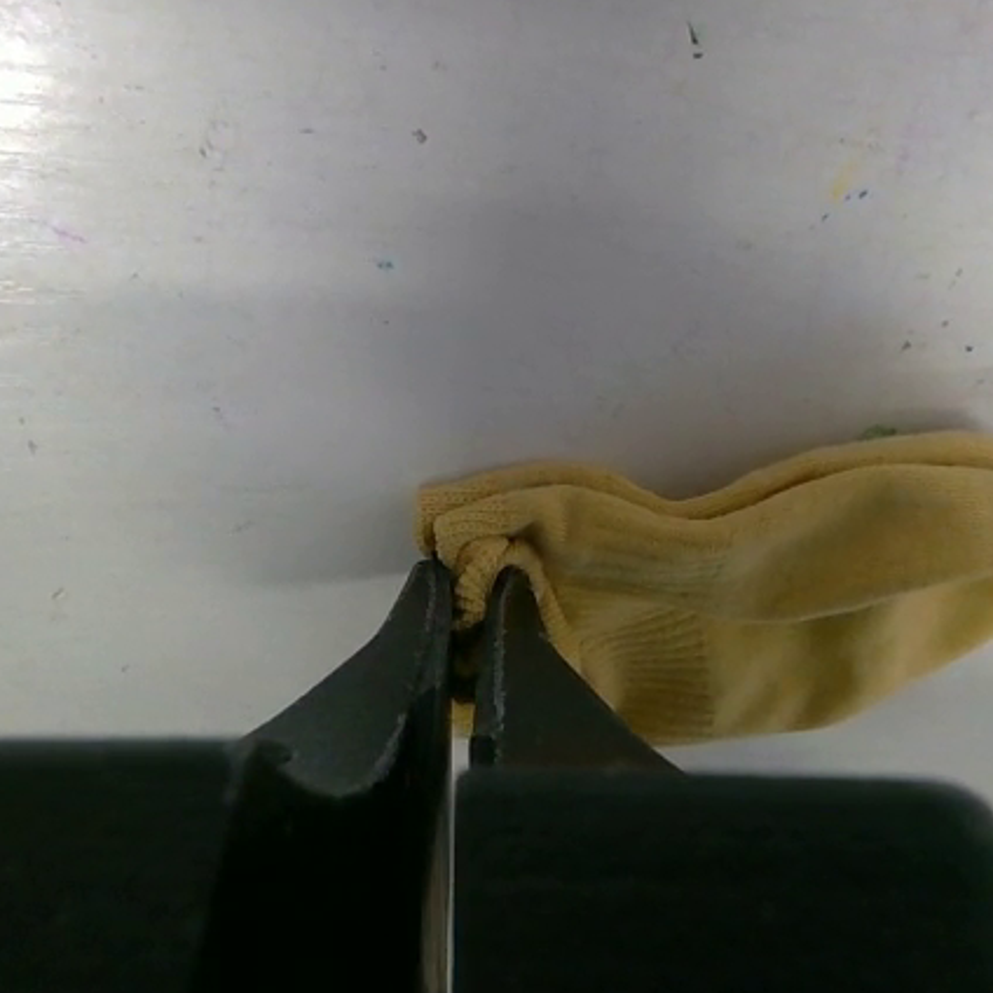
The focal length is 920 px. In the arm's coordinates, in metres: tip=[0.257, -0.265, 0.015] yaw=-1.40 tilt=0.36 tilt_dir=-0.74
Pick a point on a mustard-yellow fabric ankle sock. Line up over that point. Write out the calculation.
Mustard-yellow fabric ankle sock: pixel (771, 600)
Spot straight below the gripper: (466, 548)
Offset right in the image ~ 0.052 m
Offset up in the image ~ -0.012 m
Image right, in the arm's axes = (cos(yaw), sin(yaw)) = (cos(-1.40), sin(-1.40)) = (0.170, -0.985)
Image up, in the arm's axes = (-sin(yaw), cos(yaw)) = (0.985, 0.170)
Move = offset right * image right + offset up * image up = 0.052 * (0.170, -0.985) + (-0.012) * (0.985, 0.170) = (-0.003, -0.053) m
New position = tip + move = (0.257, -0.265) + (-0.003, -0.053) = (0.254, -0.318) m
Distance to move = sqrt((-0.003)**2 + (-0.053)**2) = 0.053 m
Lined up to begin with (within 0.02 m)? 0.053 >= 0.02, so no
